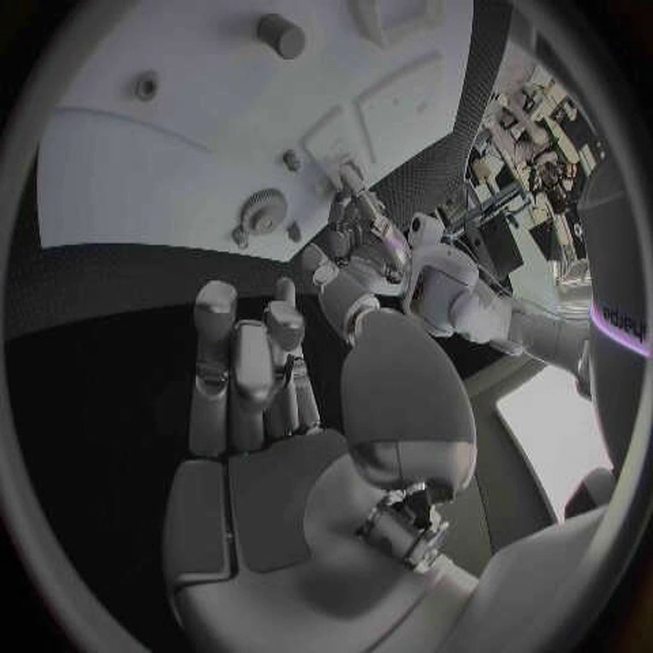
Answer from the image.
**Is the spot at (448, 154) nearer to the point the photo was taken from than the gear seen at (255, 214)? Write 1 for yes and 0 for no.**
0

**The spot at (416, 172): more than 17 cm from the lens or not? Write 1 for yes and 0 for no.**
1

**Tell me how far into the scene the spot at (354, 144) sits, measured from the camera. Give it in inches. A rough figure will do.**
7 in

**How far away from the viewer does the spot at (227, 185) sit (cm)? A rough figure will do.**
15 cm

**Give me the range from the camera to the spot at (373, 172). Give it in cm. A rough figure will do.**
25 cm

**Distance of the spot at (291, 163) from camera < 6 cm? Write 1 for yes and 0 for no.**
0

